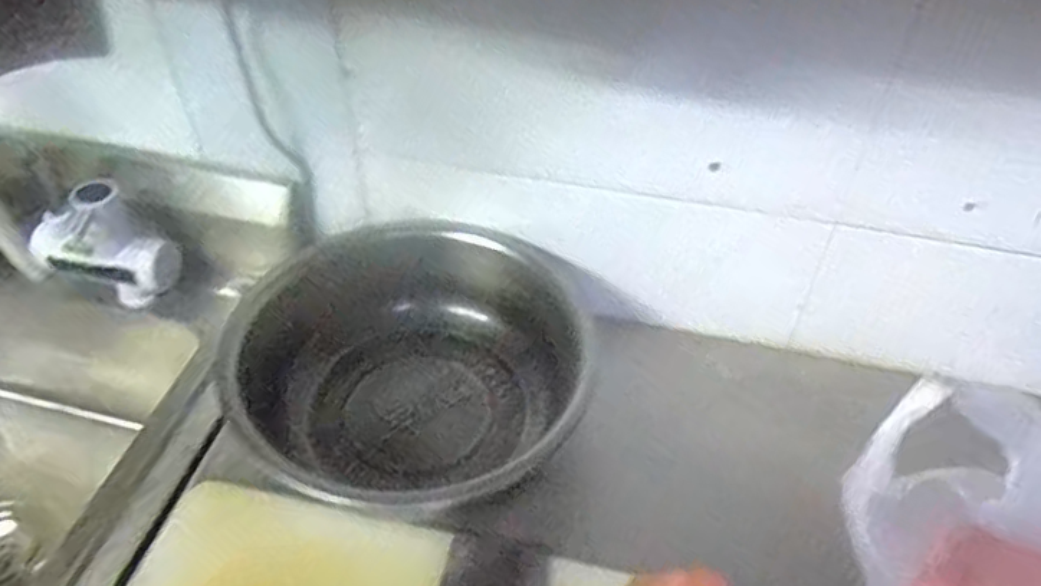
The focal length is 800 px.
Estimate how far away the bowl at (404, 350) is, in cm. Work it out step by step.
Edges: (214, 363), (594, 361)
Real size ~ 38.2 cm
Size in the image = sqrt((594 - 214)**2 + (363 - 361)**2) = 380 px
Depth = focal length * real size / size in the image = 800 * 38.2 / 380 = 80.4 cm
